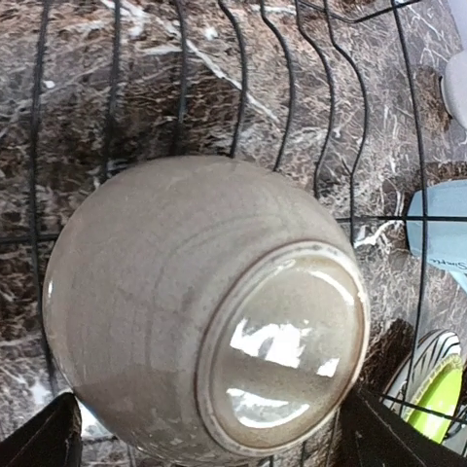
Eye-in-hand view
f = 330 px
<question>If the gripper wants to line up with the light blue mug, which way should it move laterally?</question>
<answer>right</answer>
<question>If the gripper were moved 7 cm forward, would its fingertips pass beyond the light blue mug? Yes or no?</question>
<answer>No</answer>
